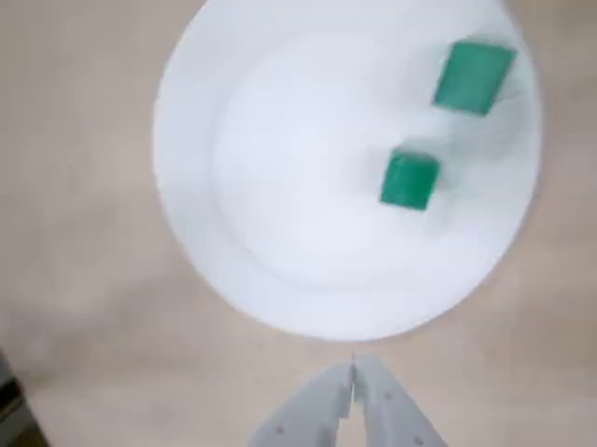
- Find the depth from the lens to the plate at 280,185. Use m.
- roughly 0.176 m
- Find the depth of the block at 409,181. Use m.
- roughly 0.149 m
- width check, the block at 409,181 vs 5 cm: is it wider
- no
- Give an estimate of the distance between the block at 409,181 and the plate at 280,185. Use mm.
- roughly 65 mm
